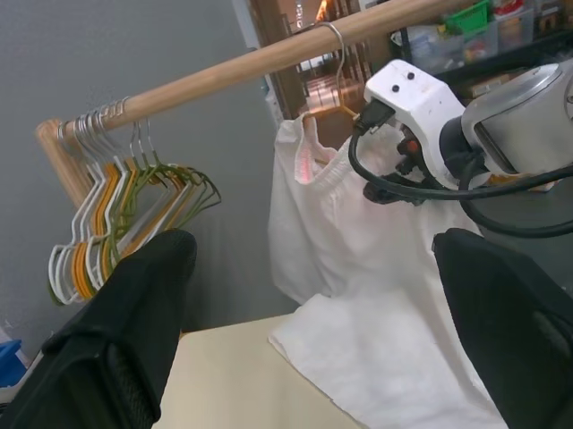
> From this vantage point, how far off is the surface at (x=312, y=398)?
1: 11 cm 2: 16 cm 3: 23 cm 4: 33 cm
4
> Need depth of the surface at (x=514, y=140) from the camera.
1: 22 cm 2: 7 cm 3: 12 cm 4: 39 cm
1
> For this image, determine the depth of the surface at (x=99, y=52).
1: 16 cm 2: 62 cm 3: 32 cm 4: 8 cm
2
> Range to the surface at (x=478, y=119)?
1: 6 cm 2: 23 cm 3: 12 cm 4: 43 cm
2
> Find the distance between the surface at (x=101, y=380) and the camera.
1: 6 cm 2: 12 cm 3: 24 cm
1
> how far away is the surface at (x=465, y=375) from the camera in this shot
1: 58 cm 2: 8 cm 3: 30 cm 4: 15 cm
3
